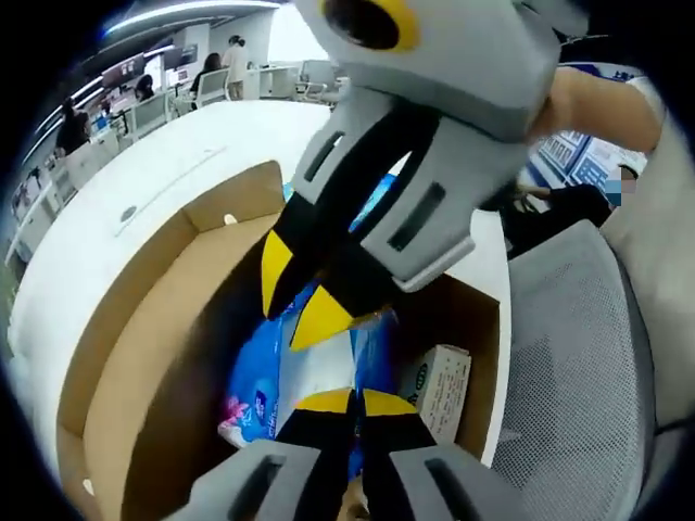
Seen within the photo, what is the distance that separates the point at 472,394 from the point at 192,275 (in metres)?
0.198

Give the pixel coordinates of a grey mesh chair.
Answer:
[588,358]

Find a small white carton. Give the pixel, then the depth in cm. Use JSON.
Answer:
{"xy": [440, 381], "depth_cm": 11.8}

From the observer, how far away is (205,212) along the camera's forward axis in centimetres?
17.9

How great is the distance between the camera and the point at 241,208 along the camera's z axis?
0.160 m

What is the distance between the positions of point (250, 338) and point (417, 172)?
0.125 meters

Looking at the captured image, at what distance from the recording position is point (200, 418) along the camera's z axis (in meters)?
0.095

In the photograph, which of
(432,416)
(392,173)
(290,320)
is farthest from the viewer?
(392,173)

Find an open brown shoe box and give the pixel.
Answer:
[141,326]

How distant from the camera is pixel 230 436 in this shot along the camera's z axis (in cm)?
10.2

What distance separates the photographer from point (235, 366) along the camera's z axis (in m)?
0.119

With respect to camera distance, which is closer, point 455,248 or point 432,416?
point 455,248

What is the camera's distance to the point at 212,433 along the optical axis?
4.23 inches

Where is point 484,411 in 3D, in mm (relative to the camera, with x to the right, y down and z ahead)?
(68, 69, 96)

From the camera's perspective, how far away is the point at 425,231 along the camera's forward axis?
7.1 centimetres

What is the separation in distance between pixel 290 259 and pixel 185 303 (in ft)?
0.239

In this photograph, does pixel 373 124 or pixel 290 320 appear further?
pixel 290 320

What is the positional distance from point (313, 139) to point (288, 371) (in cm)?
11.8

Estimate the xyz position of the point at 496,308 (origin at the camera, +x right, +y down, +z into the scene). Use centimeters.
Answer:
(8.9, 1.6, 12.8)

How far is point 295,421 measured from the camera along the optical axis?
0.228ft
